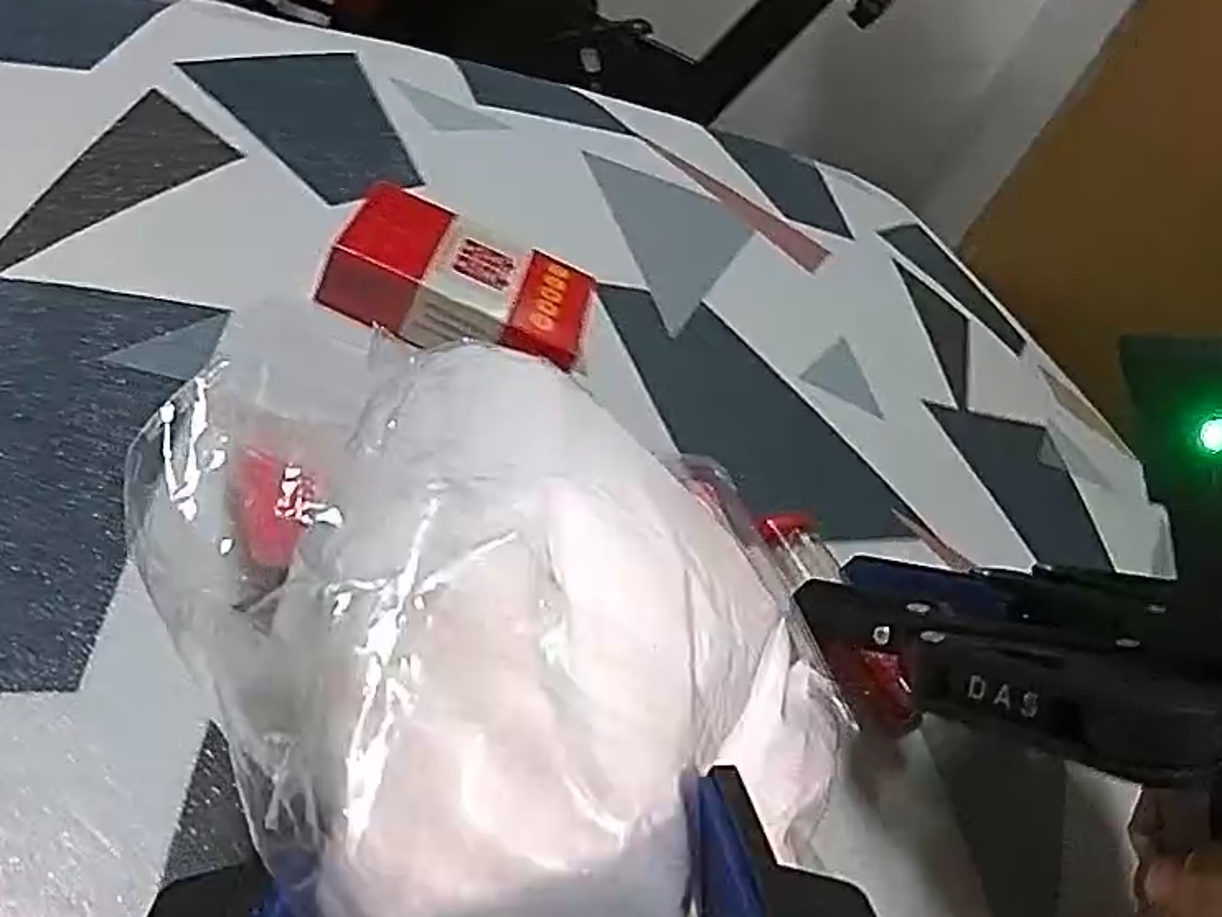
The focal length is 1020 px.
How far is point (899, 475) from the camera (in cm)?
41.0
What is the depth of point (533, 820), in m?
0.120
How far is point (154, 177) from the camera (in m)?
0.342
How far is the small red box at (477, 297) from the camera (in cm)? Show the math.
Real size: about 8.8 cm
Edges: (338, 235), (581, 344)
Apparent size = sqrt((581 - 338)^2 + (344 - 235)^2) = 266 px
Depth = focal length * real size / apparent size = 1020 * 8.8 / 266 = 33.7 cm
